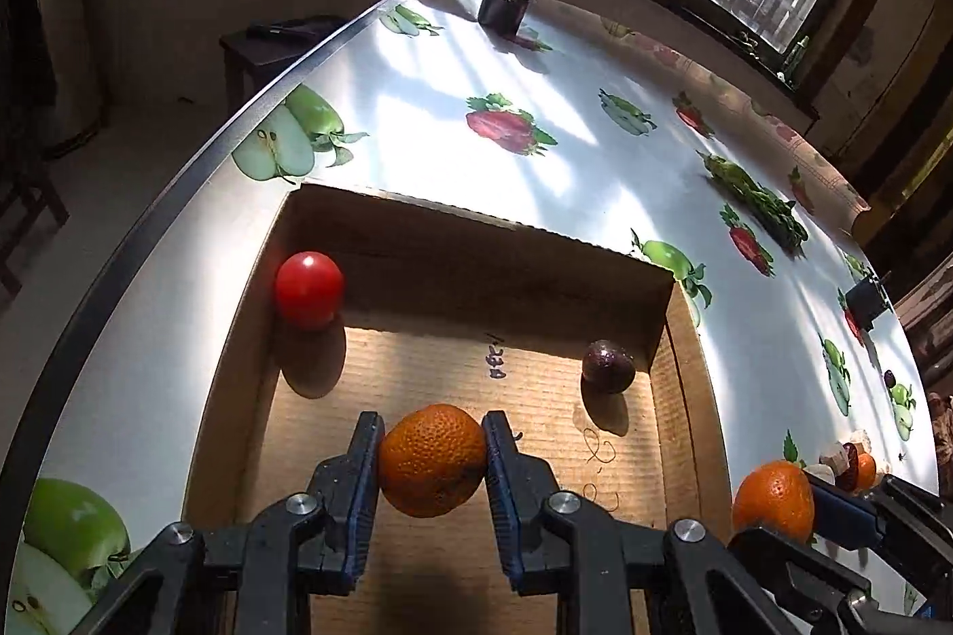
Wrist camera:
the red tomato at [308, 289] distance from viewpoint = 15.8 centimeters.
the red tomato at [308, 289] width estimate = 2.8 centimeters.
